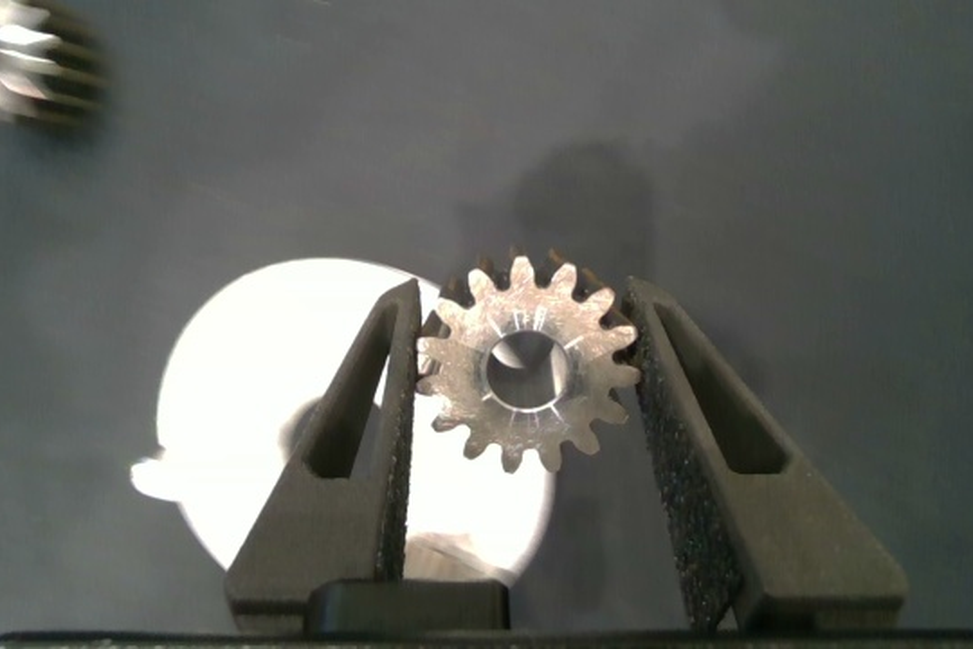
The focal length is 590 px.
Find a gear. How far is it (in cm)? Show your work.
Location: (487, 402)
Edge pixels: (528, 260), (528, 447)
Size in the image = 447 - 260 = 187 px
Physical size ≈ 3.6 cm
Depth = focal length · physical size / size in the image = 590 · 3.6 / 187 = 11.4 cm
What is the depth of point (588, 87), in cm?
17.7
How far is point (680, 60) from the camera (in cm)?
17.2
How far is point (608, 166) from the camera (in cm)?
18.1
